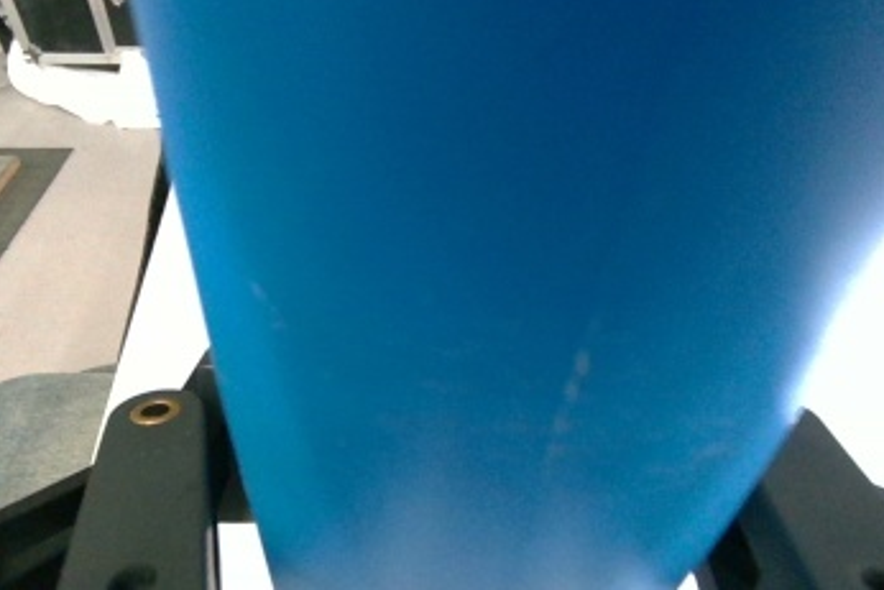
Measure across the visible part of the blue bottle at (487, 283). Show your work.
True span ≈ 5.7 cm
Edge pixels: (198, 283), (846, 283)
Span in pixels = 846 - 198 = 648 px
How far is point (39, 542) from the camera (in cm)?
6.9
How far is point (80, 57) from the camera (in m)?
1.829
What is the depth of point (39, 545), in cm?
6.9
